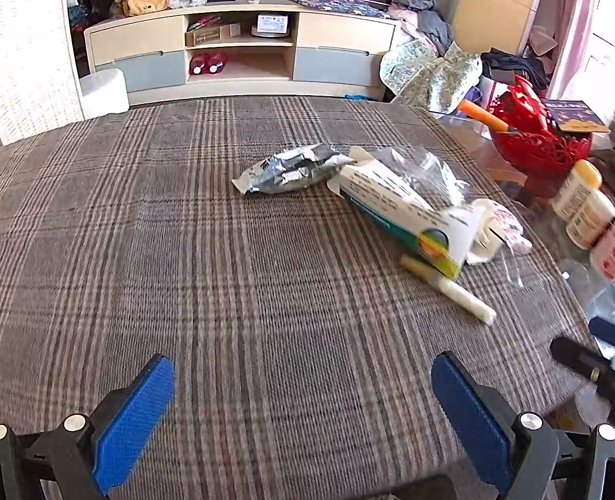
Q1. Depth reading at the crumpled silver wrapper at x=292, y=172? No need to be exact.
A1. Around 31 cm.

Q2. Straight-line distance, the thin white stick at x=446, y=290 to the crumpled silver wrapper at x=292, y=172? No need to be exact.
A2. About 19 cm, straight-line.

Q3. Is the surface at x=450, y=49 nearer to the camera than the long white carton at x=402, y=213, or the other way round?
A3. It's the long white carton at x=402, y=213.

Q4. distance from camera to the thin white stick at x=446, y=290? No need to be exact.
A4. Around 26 cm.

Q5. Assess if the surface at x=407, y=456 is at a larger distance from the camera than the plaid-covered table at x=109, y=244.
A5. Nope

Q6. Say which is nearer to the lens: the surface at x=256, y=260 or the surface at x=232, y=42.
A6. The surface at x=256, y=260 is closer.

